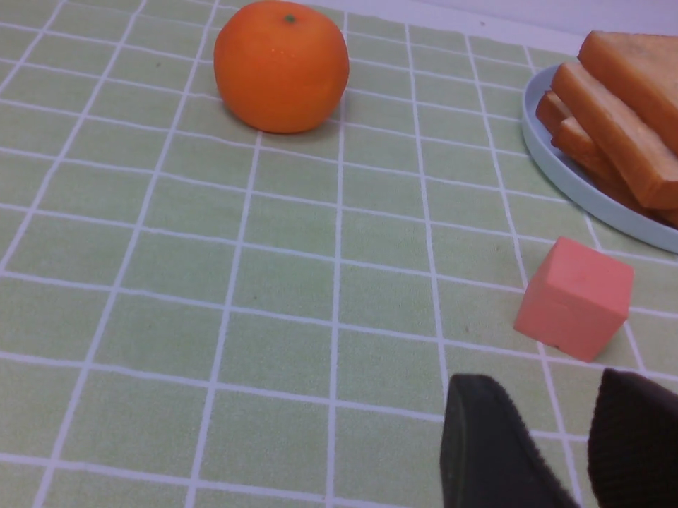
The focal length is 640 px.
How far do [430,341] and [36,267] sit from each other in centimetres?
17.4

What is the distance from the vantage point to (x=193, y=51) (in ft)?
1.359

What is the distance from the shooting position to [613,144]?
36.2 centimetres

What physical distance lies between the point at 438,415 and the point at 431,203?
0.135 m

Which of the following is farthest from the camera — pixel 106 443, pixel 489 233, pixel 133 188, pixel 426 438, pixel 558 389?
pixel 489 233

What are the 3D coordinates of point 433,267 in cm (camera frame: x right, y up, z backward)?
(4.7, -0.7, -32.0)

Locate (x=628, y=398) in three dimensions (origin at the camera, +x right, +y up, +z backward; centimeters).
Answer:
(4.7, -2.4, -10.7)

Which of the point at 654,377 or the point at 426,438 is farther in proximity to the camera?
the point at 654,377

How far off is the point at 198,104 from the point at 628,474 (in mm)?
323

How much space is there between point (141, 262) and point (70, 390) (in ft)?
0.227

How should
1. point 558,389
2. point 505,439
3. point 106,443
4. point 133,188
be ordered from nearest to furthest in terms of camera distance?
point 505,439, point 106,443, point 558,389, point 133,188

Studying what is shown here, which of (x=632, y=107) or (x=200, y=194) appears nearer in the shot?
(x=200, y=194)

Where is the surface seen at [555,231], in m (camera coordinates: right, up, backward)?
(0.119, 0.013, -0.361)

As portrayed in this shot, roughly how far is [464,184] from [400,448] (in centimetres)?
17.9

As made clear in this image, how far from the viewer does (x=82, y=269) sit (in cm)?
27.1

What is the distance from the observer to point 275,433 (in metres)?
0.238

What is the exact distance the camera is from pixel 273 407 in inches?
9.65

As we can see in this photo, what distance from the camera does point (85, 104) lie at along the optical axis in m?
0.351

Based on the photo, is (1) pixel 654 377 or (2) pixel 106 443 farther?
(1) pixel 654 377

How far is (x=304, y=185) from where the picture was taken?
0.343 metres

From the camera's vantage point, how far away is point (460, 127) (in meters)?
0.418

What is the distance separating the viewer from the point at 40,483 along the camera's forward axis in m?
0.206

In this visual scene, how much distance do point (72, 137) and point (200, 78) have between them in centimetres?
9.7
